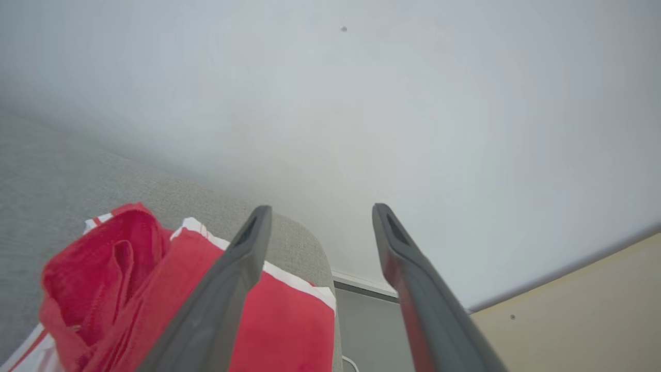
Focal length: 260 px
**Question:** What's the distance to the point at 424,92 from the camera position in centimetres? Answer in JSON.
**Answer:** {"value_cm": 35.6}

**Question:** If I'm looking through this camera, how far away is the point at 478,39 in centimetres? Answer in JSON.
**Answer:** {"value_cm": 31.4}

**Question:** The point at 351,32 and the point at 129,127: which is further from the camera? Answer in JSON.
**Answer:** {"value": "point at 129,127"}

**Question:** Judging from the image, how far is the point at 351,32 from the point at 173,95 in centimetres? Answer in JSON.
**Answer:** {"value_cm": 24.8}

